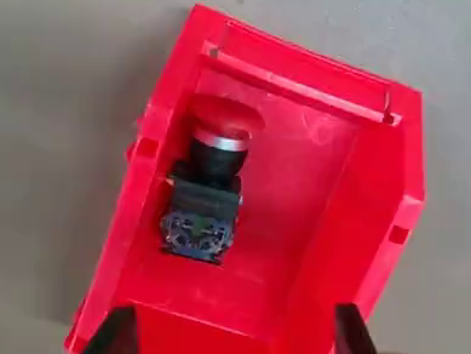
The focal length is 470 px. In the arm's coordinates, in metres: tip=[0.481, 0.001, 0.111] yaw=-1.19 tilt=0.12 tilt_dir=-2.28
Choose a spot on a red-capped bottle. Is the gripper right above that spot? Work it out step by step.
Red-capped bottle: at (208, 186)
Where the gripper would land: (238, 236)
Offset right in the picture ≈ -0.013 m
Offset up in the picture ≈ 0.025 m
Picture right, in the arm's axes = (cos(yaw), sin(yaw)) = (cos(-1.19), sin(-1.19)) = (0.372, -0.928)
Picture up, in the arm's axes = (-sin(yaw), cos(yaw)) = (0.928, 0.372)
Move = offset right × picture right + offset up × picture up = -0.013 × (0.372, -0.928) + 0.025 × (0.928, 0.372) = (0.018, 0.021) m
Target = tip + move = (0.481, 0.001) + (0.018, 0.021) = (0.499, 0.022) m
Length of the move = √(0.018² + 0.021²) = 0.028 m
Lined up (within 0.02 m)? 0.028 ≥ 0.02, so no
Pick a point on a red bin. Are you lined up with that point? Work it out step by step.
Red bin: at (275, 274)
Where the gripper would land: (238, 236)
Offset right in the picture ≈ 0.019 m
Offset up in the picture ≈ -0.035 m
Picture right, in the arm's axes = (cos(yaw), sin(yaw)) = (cos(-1.19), sin(-1.19)) = (0.372, -0.928)
Picture up, in the arm's axes = (-sin(yaw), cos(yaw)) = (0.928, 0.372)
Move = offset right × picture right + offset up × picture up = 0.019 × (0.372, -0.928) + (-0.035) × (0.928, 0.372) = (-0.025, -0.031) m
Target = tip + move = (0.481, 0.001) + (-0.025, -0.031) = (0.456, -0.030) m
Length of the move = √((-0.025)² + (-0.031)²) = 0.040 m
Lined up (within 0.02 m)? 0.040 ≥ 0.02, so no
